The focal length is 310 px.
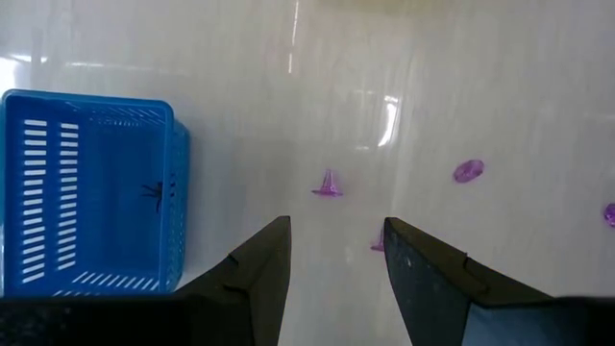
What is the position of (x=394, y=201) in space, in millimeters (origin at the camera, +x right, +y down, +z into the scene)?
(68, 20, 251)

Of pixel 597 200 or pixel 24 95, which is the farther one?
pixel 597 200

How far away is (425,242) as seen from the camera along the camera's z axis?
0.274ft

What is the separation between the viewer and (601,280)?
0.814ft

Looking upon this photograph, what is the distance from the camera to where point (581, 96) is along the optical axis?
237 mm

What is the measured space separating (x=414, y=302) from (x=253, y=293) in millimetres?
45

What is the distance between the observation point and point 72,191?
0.248 metres

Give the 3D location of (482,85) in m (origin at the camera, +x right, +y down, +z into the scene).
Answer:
(0.134, -0.071, 0.240)

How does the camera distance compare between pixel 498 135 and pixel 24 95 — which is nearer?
pixel 24 95

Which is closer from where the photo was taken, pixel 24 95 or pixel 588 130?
pixel 24 95

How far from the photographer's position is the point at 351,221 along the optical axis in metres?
0.254

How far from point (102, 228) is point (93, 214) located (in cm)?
1.3

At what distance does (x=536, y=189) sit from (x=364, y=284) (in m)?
0.157

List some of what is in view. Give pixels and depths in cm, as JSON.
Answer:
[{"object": "blue basket", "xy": [91, 192], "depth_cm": 25.5}]

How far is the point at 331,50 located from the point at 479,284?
0.219 m

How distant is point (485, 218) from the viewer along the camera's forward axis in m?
0.249

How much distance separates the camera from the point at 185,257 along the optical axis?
262mm

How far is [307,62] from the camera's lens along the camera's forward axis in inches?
9.65
